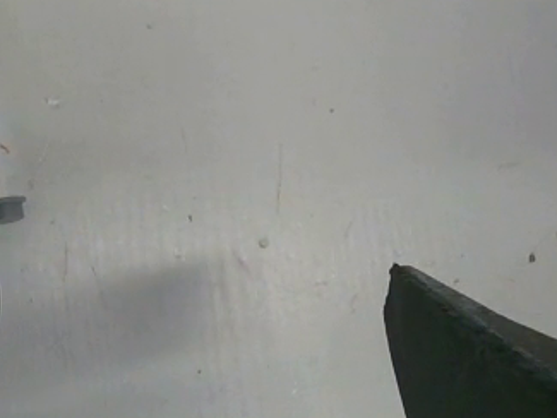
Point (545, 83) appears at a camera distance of 28.0 cm.
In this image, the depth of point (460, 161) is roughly 26.1 cm.
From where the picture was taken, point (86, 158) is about 20.5 cm away.
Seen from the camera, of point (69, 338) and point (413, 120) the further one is point (413, 120).
